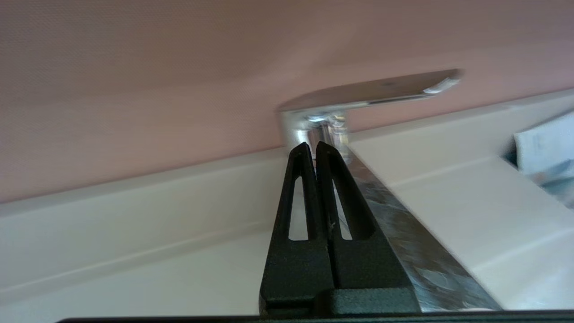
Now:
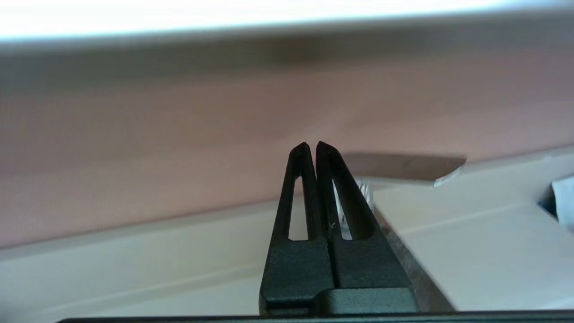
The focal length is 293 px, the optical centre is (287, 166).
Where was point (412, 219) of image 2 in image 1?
[385, 173]
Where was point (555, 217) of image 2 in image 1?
[517, 167]
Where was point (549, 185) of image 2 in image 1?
[511, 137]
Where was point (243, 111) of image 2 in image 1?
[201, 42]
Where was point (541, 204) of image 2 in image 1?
[505, 157]
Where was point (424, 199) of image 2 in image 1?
[397, 151]
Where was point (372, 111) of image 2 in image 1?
[346, 49]
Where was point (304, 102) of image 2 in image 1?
[272, 35]
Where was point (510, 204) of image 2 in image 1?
[477, 156]
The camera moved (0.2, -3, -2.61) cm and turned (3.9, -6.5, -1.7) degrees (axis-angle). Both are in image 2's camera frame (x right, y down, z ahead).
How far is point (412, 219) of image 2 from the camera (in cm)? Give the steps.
In image 1: (385, 173)
Lens distortion: small
With the camera's turn undone = (385, 173) rotated by (-3.9, 6.5, 1.7) degrees = (424, 197)
Disparity in y = 197 - 219 = -22 px
Pixels from centre = 197 - 166 = 31 px
Depth = (focal length × move down - pixels from centre × move ahead) / disparity = (293 × (-3) - 31 × (-2.61)) / (-22) = (-879 - (-80.91)) / (-22) = -798.09 / (-22) = 36.3 cm
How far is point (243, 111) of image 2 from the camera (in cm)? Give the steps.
In image 1: (201, 42)
Lens distortion: small
With the camera's turn undone = (201, 42) rotated by (-3.9, 6.5, 1.7) degrees = (241, 66)
Disparity in y = 66 - 111 = -45 px
Pixels from centre = 66 - 166 = -100 px
Depth = (focal length × move down - pixels from centre × move ahead) / disparity = (293 × (-3) - (-100) × (-2.61)) / (-45) = (-879 - 261) / (-45) = -1140 / (-45) = 25.3 cm
